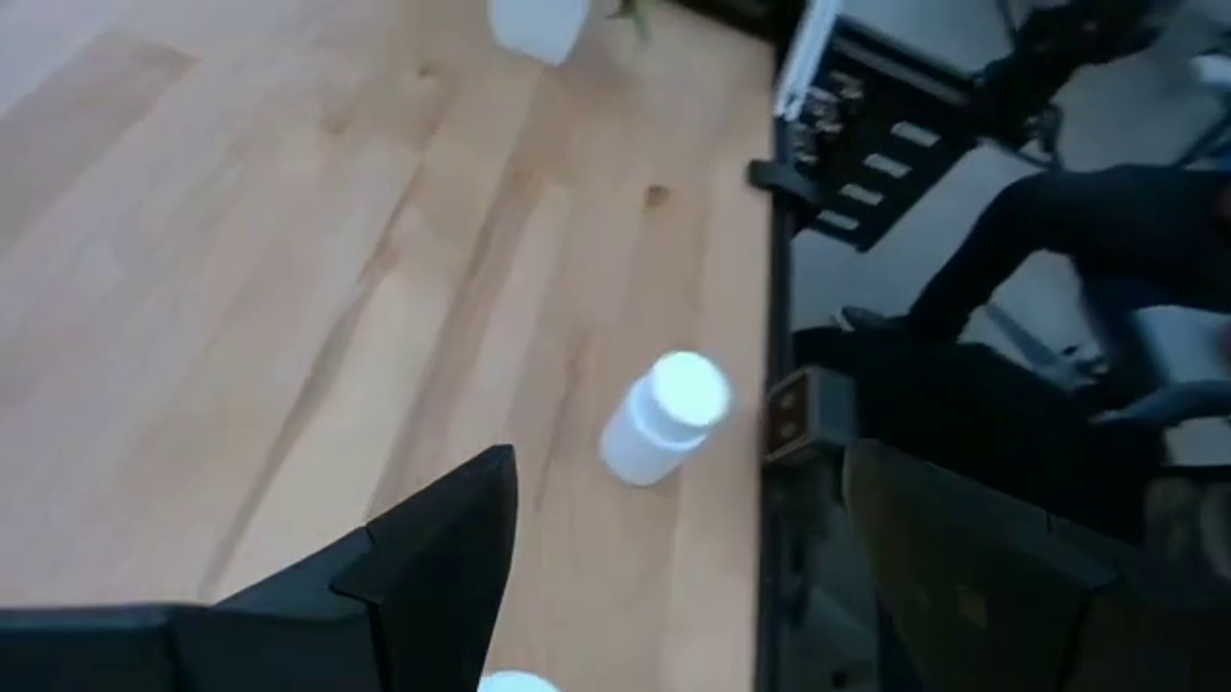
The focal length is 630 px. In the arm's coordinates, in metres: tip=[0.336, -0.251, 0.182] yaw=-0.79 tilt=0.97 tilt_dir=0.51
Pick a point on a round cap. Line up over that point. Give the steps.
Round cap: pixel (689, 391)
Where the gripper would land: (479, 625)
Gap right in the image ≈ 0.065 m
Gap up in the image ≈ 0.085 m
Image right, in the arm's axes = (cos(yaw), sin(yaw)) = (cos(-0.79), sin(-0.79)) = (0.704, -0.710)
Image up, in the arm's axes = (-sin(yaw), cos(yaw)) = (0.710, 0.704)
Move = gap right × image right + gap up × image up = 0.065 × (0.704, -0.710) + 0.085 × (0.710, 0.704) = (0.106, 0.014) m
Target = tip + move = (0.336, -0.251) + (0.106, 0.014) = (0.442, -0.237) m
Length of the move = √(0.106² + 0.014²) = 0.107 m
Lined up to begin with (within 0.02 m)? 0.107 ≥ 0.02, so no
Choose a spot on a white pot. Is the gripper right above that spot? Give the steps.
White pot: pixel (541, 37)
Where the gripper would land: (479, 625)
Gap right in the image ≈ -0.010 m (measured in the arm's xy plane; from this camera angle, the point appears right of the landing spot)
Gap up in the image ≈ 0.377 m
Image right, in the arm's axes = (cos(yaw), sin(yaw)) = (cos(-0.79), sin(-0.79)) = (0.704, -0.710)
Image up, in the arm's axes = (-sin(yaw), cos(yaw)) = (0.710, 0.704)
Move = gap right × image right + gap up × image up = -0.010 × (0.704, -0.710) + 0.377 × (0.710, 0.704) = (0.261, 0.273) m
Target = tip + move = (0.336, -0.251) + (0.261, 0.273) = (0.597, 0.022) m
Length of the move = √(0.261² + 0.273²) = 0.378 m
Lined up (within 0.02 m)? 0.378 ≥ 0.02, so no
